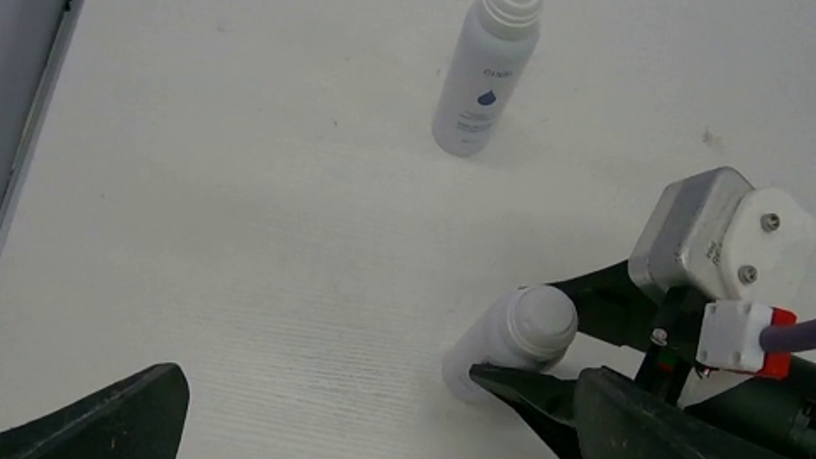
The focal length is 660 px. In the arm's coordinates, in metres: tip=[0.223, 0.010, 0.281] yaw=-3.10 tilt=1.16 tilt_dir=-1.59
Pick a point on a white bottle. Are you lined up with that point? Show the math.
White bottle: pixel (500, 36)
Going straight down, the gripper lands at: (337, 447)
Gap right in the picture ~ 0.074 m
Gap up in the picture ~ 0.206 m
Picture right, in the arm's axes = (cos(yaw), sin(yaw)) = (cos(-3.10), sin(-3.10)) = (-0.999, -0.042)
Picture up, in the arm's axes = (-sin(yaw), cos(yaw)) = (0.042, -0.999)
Move = gap right * picture right + gap up * picture up = 0.074 * (-0.999, -0.042) + 0.206 * (0.042, -0.999) = (-0.065, -0.209) m
Target = tip + move = (0.223, 0.010) + (-0.065, -0.209) = (0.158, -0.199) m
Distance to move = sqrt((-0.065)**2 + (-0.209)**2) = 0.219 m
Lined up (within 0.02 m)? 0.219 >= 0.02, so no
